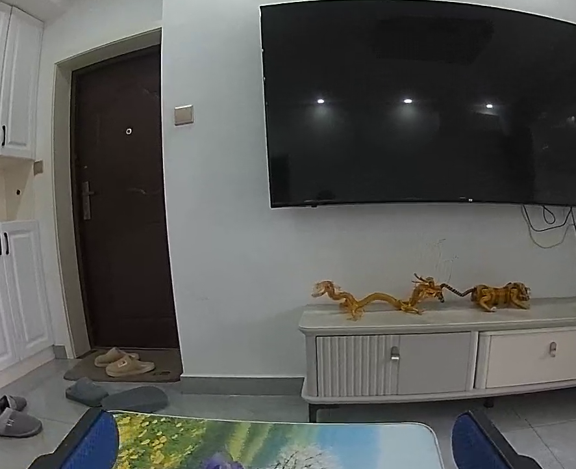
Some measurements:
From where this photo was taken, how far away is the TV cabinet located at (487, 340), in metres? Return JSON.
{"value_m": 1.27}
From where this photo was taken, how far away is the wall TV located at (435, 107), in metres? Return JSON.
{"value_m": 1.47}
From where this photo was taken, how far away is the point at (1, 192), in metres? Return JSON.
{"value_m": 2.18}
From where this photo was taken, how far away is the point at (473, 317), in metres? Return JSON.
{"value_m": 1.32}
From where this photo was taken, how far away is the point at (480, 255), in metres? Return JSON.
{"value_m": 1.53}
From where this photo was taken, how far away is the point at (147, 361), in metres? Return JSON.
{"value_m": 2.18}
